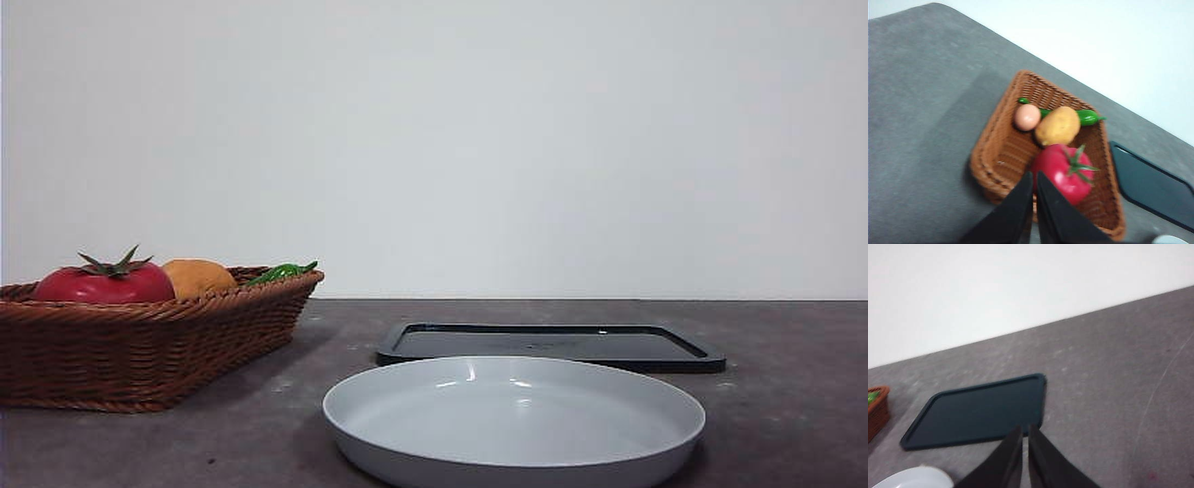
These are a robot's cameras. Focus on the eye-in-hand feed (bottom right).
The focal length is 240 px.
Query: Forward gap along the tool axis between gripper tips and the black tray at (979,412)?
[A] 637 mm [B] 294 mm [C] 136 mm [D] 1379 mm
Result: [B] 294 mm
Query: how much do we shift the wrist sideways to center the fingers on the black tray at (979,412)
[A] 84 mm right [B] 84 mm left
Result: [B] 84 mm left
